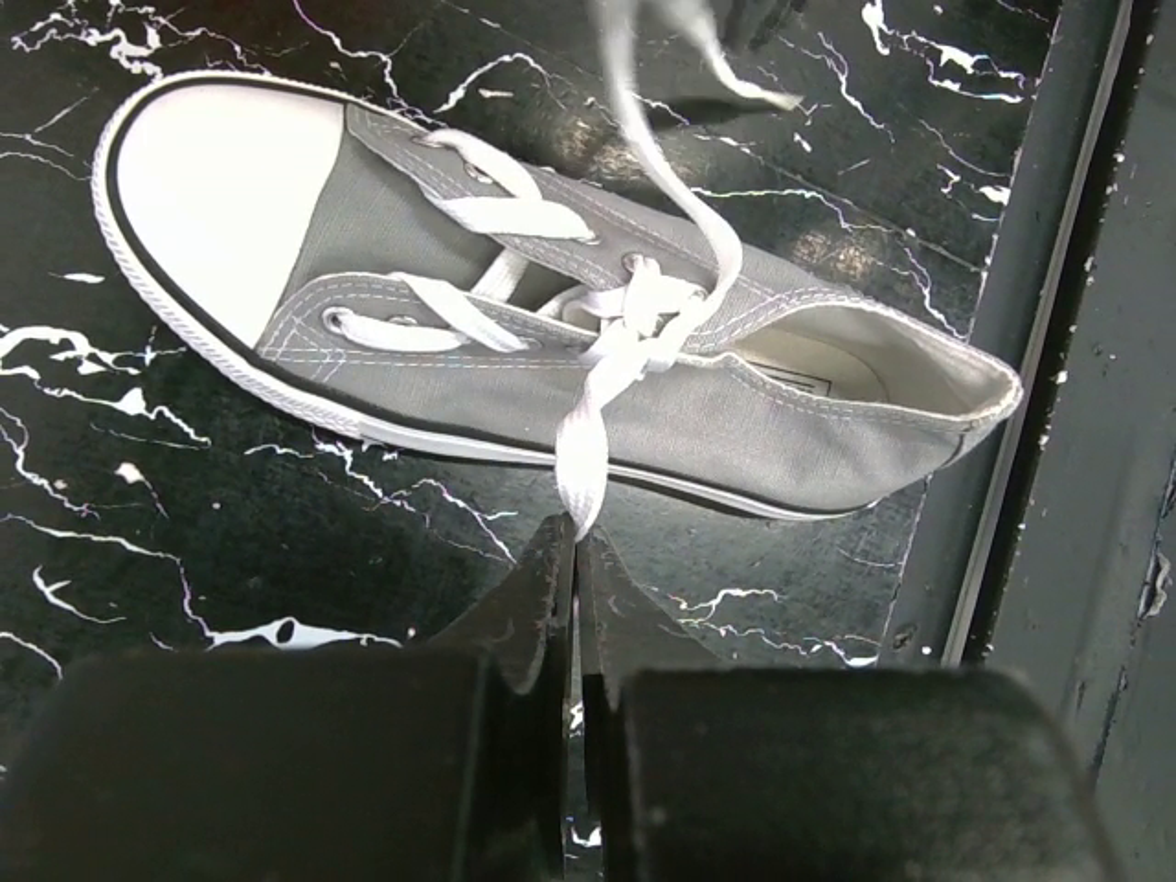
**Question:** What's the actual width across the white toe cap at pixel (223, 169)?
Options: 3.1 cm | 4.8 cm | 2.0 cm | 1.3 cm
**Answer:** 4.8 cm

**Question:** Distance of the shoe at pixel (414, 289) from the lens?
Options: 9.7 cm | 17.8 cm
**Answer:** 17.8 cm

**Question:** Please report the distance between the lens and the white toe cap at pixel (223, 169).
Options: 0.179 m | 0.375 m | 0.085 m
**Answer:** 0.179 m

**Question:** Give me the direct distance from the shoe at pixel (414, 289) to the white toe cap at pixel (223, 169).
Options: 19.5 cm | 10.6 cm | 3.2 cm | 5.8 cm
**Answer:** 5.8 cm

